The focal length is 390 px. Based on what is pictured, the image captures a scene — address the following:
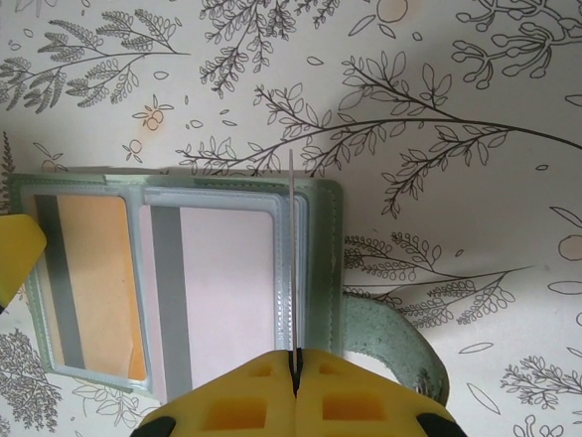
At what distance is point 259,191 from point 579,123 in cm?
9.8

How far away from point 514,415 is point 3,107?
24.7 centimetres

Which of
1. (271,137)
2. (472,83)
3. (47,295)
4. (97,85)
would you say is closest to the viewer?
(472,83)

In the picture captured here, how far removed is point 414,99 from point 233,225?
0.074 meters

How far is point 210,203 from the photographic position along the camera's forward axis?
144mm

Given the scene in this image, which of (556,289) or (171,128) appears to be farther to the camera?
(171,128)

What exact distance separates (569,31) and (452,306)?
0.086m

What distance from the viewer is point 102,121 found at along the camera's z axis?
6.38 inches

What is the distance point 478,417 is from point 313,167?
104 millimetres

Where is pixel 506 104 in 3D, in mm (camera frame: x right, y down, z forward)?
(62, -33, 112)

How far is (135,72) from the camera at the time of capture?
15.2 centimetres

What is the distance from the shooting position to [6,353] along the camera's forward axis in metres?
0.217

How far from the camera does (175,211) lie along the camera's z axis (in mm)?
149

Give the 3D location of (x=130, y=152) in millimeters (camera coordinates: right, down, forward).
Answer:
(-67, -27, 160)

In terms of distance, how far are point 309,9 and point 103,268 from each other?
5.23 inches

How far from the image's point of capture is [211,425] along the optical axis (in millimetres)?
66

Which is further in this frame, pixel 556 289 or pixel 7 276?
pixel 7 276

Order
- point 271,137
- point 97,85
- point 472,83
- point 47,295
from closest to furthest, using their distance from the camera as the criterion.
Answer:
1. point 472,83
2. point 271,137
3. point 97,85
4. point 47,295

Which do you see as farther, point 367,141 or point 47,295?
point 47,295

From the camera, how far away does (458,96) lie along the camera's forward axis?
11.6 centimetres

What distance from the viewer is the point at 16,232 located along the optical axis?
0.502 feet

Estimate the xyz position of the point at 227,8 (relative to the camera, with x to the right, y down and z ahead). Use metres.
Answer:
(-0.022, -0.073, 0.134)

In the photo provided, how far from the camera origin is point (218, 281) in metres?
0.148
